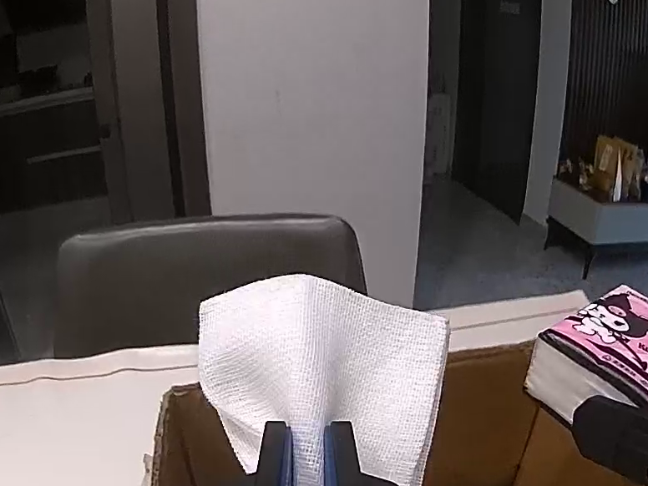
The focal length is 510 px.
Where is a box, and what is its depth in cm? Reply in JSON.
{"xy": [495, 441], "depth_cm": 31.5}
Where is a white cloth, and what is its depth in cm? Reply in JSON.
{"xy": [301, 351], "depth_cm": 13.8}
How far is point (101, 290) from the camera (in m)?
0.550
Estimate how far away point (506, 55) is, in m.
2.545
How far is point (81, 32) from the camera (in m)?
2.702
